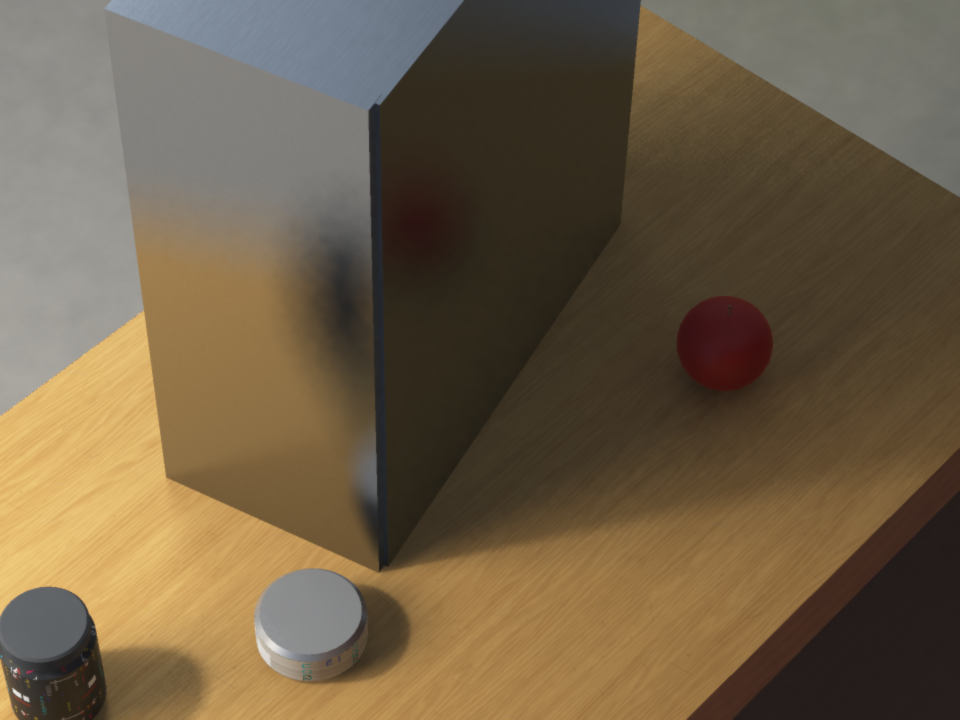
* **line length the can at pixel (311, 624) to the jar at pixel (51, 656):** 0.20 m
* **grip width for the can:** 0.08 m
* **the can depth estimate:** 1.82 m
